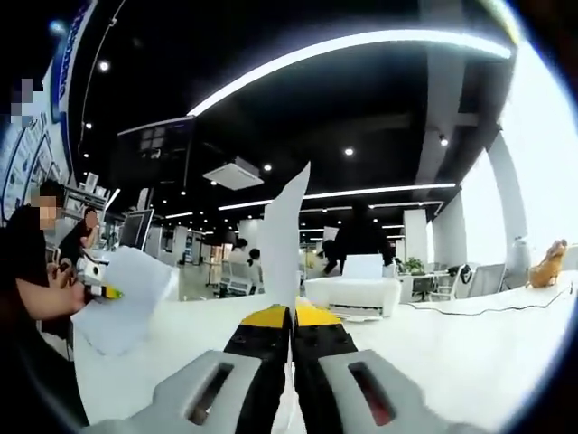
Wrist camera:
- Depth to the printer @ (355, 294), please. Report lengths in metres. Roughly is fine. Answer in a sentence.
- Looking through the camera, the printer @ (355, 294) is about 0.7m away.
- In terms of distance from the camera, does the point at (193, 88) exceed the point at (276, 159)? Answer yes or no.
- No
- Is the point at (420, 93) less than 1m from the camera? Answer yes or no.
- No
- For this image, determine the depth of the point at (321, 99). Report lengths in metres. Roughly is fine. Answer in a sentence.
- The point at (321, 99) is at a depth of 2.1m.
